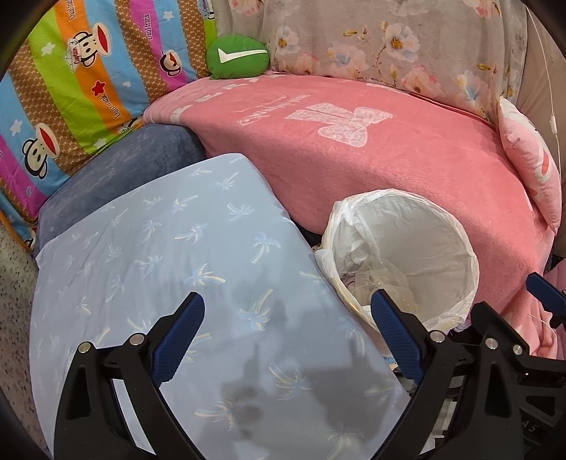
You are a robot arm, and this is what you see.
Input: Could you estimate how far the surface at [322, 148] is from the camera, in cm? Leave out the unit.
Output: 40.3
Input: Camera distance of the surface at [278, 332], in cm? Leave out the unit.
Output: 22.2
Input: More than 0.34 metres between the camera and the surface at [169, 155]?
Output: yes
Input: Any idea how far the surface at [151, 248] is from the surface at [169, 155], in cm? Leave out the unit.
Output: 49.0
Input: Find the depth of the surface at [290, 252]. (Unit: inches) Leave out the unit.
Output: 11.6
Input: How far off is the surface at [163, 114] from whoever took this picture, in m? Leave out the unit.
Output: 0.727
